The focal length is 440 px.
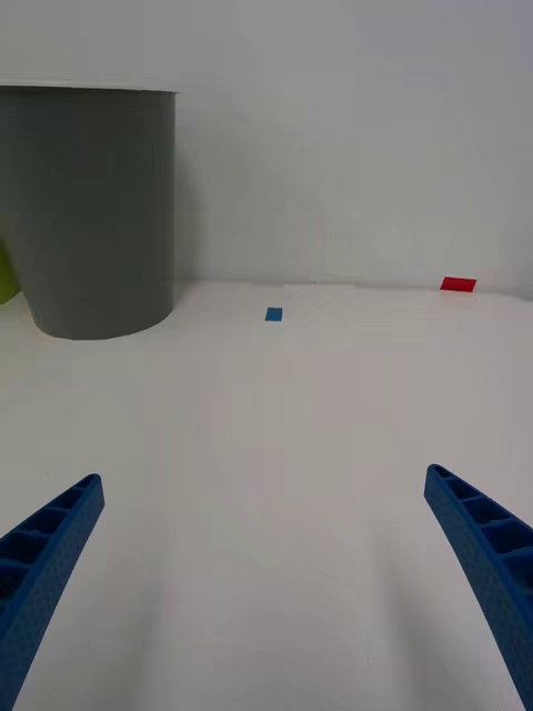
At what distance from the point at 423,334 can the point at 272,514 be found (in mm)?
297

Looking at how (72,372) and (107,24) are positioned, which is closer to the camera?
(72,372)

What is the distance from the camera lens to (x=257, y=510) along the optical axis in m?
0.262

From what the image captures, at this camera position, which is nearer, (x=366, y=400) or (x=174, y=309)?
(x=366, y=400)

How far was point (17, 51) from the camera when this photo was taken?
475 millimetres

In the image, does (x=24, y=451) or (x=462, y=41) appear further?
(x=462, y=41)

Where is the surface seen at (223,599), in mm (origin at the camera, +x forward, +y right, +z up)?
(214, -19, -119)

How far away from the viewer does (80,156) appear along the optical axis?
0.355 m

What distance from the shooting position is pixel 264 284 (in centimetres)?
59.4

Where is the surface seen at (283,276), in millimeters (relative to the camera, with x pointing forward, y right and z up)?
(598, 29, 113)

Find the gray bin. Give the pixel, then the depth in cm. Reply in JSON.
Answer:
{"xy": [96, 211], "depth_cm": 38.5}

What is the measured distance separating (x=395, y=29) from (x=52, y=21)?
36.1 centimetres

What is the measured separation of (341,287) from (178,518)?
418 millimetres

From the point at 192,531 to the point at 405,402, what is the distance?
0.206 metres

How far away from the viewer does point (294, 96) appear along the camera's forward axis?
1.575 feet

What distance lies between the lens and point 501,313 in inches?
20.68

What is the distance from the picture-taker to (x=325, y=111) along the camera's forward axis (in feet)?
1.594

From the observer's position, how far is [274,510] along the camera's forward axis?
0.263 metres
